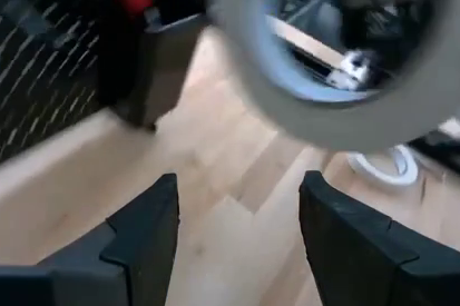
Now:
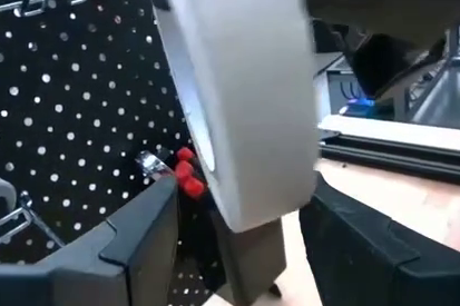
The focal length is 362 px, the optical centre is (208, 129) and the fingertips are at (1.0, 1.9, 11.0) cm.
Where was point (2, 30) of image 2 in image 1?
out of view
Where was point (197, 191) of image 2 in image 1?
[138, 7]
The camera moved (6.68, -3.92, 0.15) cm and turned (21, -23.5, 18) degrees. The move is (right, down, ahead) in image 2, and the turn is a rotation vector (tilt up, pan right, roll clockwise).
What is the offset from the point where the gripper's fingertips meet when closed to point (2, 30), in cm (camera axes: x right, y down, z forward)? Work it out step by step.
Match in image 1: out of view, so can't triangulate
Depth by eye ≈ 25.0 cm
Right of the camera ≈ -14.4 cm
Down from the camera ≈ -6.9 cm
From the fingertips = (right, down, depth) - fingertips = (-14.4, -6.9, 25.0) - (1.0, 1.9, 11.0) = (-15.4, -8.8, 14.0) cm
If I closed now, would that point be between the fingertips? no
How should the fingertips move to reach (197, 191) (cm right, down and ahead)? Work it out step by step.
Match in image 1: (138, 7)
Lens distortion: small
With the camera's turn undone = (138, 7) rotated by (-21, 23.5, -18) degrees = (275, 147)
Parallax in x = 275 - 197 = 78 px
Pixels from centre = 275 - 208 = 67 px
Depth = (focal length * move right - pixels from centre * move ahead) / parallax = (362 * 6.68 - 67 * 0.15) / 78 = (2418.16 - 10.05) / 78 = 2408.11 / 78 = 30.9 cm
Right of the camera = (x - centre x) * depth / focal length = (197 - 208) * 30.9 / 362 = -0.9 cm
Down from the camera = (y - centre y) * depth / focal length = (191 - 129) * 30.9 / 362 = 5.3 cm
From the fingertips = (right, down, depth) - fingertips = (-0.9, 5.3, 30.9) - (1.0, 1.9, 11.0) = (-1.9, 3.4, 19.9) cm
If I closed now, would that point be between the fingertips? no
